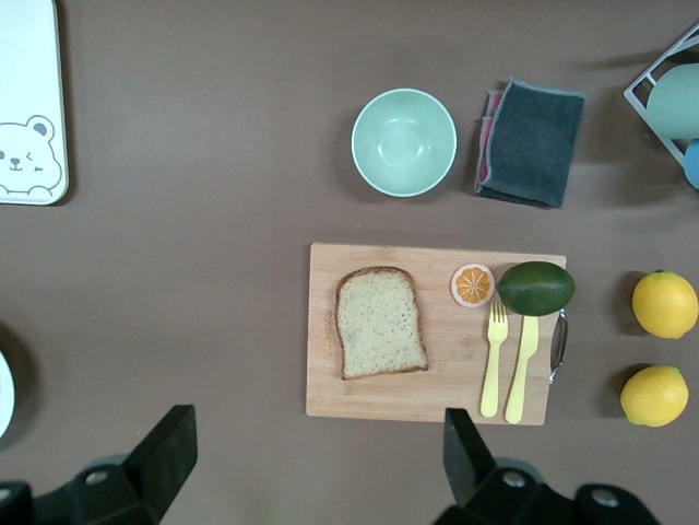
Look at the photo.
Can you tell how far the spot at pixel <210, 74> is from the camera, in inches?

It's 20.6 inches away.

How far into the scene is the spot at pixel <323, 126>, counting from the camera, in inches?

About 21.0 inches.

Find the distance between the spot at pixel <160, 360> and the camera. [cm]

Maybe 58.3 centimetres.

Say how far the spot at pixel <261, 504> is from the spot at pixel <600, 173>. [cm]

Approximately 65.6 centimetres.

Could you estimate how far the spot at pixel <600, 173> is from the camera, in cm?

I'd estimate 53.7 centimetres.

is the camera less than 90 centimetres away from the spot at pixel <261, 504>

Yes.

